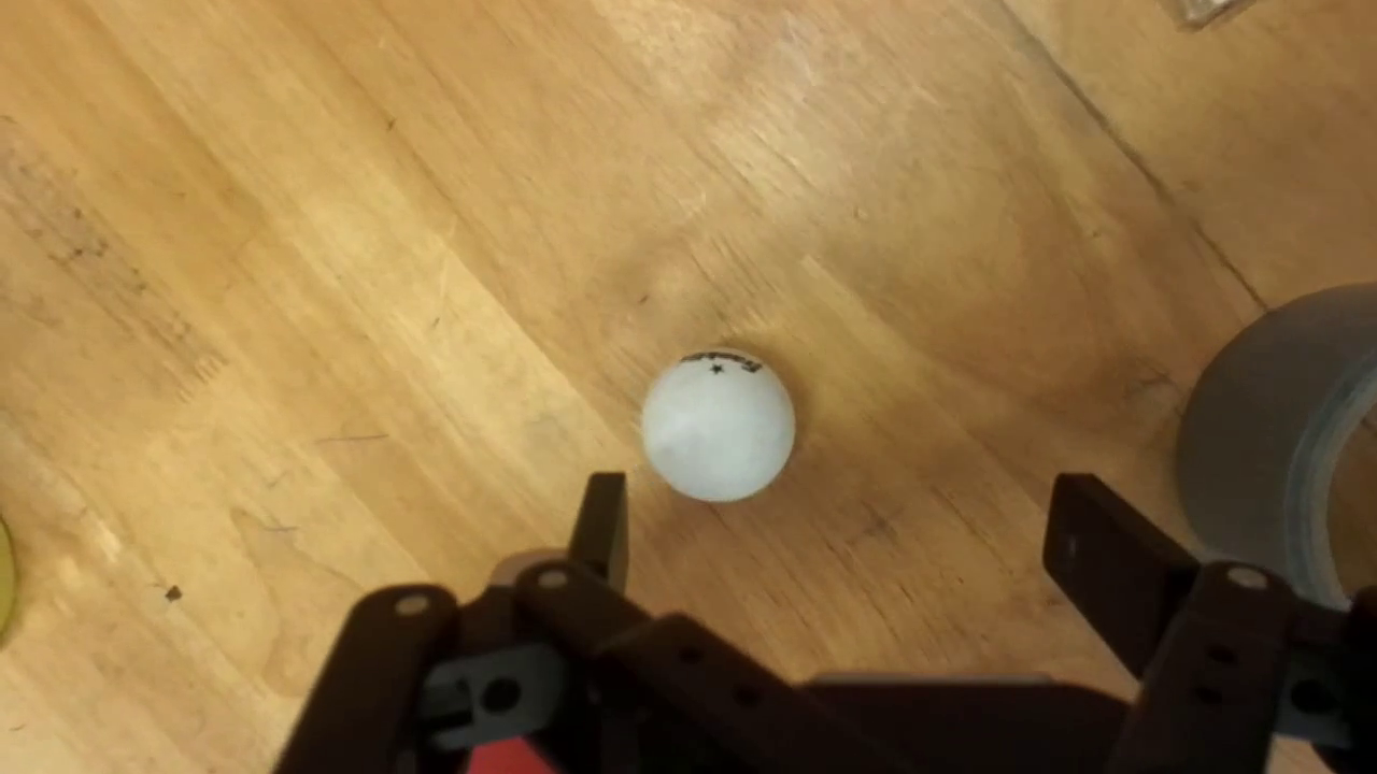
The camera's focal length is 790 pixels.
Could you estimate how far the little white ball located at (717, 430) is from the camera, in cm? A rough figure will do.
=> about 19cm
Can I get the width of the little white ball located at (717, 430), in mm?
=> about 39mm
